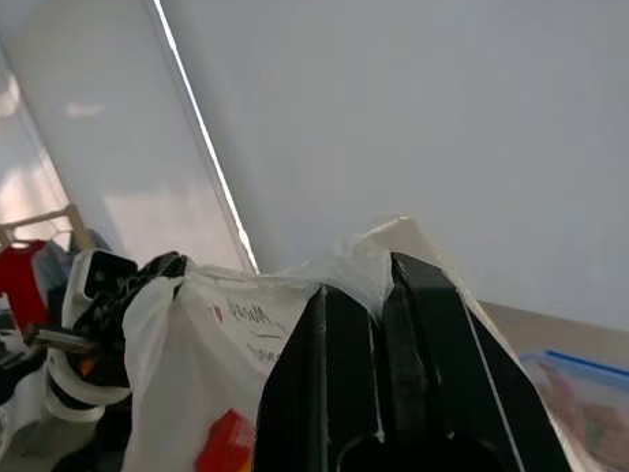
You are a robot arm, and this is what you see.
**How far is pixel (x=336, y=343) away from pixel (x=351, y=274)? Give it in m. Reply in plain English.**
Roughly 0.018 m in a straight line.

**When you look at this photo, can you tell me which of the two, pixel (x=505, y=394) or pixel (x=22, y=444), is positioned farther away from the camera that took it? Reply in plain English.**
I think pixel (x=22, y=444).

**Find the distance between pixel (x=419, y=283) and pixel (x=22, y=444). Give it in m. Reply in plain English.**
approx 0.367 m

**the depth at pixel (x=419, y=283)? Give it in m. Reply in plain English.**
It's about 0.083 m away.

